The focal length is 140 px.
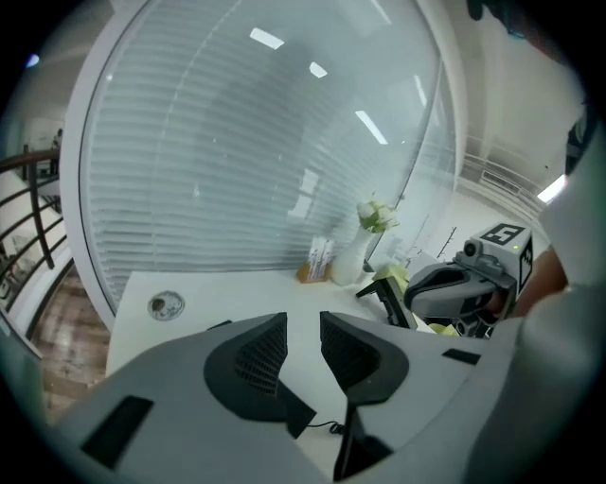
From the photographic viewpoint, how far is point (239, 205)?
0.291 metres

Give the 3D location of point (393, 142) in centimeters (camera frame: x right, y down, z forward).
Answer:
(36.4, -41.1, 45.1)

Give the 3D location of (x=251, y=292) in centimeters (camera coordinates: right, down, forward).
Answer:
(-11.8, 11.2, 30.7)

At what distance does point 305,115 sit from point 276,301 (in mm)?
427

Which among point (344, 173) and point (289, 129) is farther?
point (344, 173)

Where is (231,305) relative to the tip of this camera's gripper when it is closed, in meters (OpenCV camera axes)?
(-0.151, 0.071, 0.144)

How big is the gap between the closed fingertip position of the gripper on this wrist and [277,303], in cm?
22.4

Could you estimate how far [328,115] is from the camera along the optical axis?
0.920 feet

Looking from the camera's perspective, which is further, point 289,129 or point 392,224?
point 392,224

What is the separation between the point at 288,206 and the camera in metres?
0.364

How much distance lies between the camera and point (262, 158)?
0.872ft

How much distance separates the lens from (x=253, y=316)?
0.254m

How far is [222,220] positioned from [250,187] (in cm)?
9.3

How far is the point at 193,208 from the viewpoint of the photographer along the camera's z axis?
0.778ft

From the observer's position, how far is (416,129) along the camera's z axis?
1.585 ft

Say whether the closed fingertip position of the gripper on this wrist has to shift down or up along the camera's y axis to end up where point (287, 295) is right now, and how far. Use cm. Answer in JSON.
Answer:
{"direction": "down", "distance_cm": 7.6}

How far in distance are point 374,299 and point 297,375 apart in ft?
1.270

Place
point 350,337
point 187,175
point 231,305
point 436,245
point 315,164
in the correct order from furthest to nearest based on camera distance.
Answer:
1. point 436,245
2. point 315,164
3. point 231,305
4. point 187,175
5. point 350,337

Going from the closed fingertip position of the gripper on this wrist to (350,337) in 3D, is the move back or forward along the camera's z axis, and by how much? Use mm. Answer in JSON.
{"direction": "back", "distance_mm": 45}

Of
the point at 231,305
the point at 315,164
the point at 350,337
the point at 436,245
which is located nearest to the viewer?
the point at 350,337

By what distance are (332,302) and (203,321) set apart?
12.38 inches

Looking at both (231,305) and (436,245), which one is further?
(436,245)

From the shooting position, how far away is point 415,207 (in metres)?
0.886

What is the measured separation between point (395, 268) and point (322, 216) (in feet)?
3.232

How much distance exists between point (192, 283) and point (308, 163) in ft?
1.266

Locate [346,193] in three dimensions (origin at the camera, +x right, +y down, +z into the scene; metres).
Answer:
(0.145, -0.171, 0.459)

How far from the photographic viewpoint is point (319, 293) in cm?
39.4
